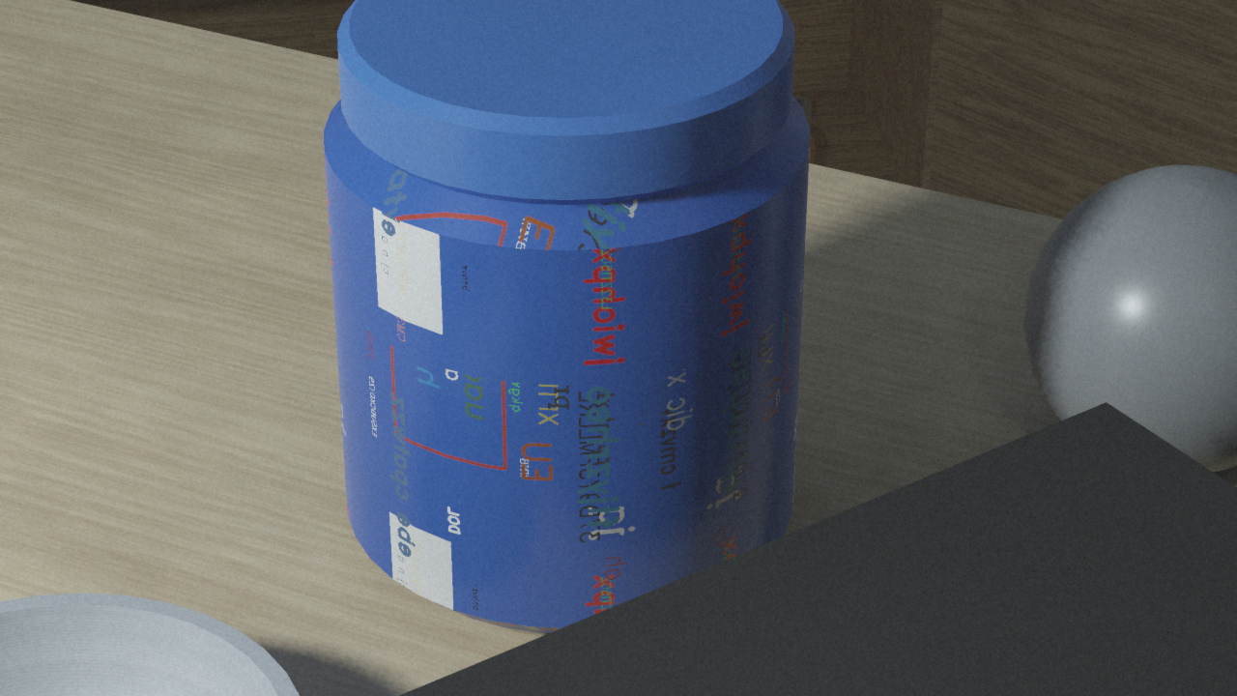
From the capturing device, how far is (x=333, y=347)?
52.5 cm

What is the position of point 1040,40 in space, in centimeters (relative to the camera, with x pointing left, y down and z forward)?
(-34.0, -24.8, 210.5)

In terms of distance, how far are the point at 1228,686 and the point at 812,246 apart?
0.20 meters

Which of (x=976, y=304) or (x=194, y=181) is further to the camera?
(x=194, y=181)

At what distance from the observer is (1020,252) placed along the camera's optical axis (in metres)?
0.56

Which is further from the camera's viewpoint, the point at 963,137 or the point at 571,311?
the point at 963,137

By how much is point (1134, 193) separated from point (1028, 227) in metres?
0.10

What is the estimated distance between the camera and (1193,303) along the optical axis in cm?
45.2

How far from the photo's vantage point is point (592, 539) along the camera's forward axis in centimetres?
42.9

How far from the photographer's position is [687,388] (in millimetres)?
419

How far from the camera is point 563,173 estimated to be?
0.40m

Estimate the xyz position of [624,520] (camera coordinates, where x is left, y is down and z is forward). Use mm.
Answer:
(-1, 28, 428)

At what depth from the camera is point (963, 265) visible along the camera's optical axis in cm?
55.4

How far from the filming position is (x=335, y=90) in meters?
0.62

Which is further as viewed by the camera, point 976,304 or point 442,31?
point 976,304

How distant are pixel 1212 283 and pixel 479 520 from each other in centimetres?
13.4

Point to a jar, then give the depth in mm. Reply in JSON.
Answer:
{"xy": [565, 294], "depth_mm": 404}

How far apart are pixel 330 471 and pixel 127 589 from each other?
0.159ft
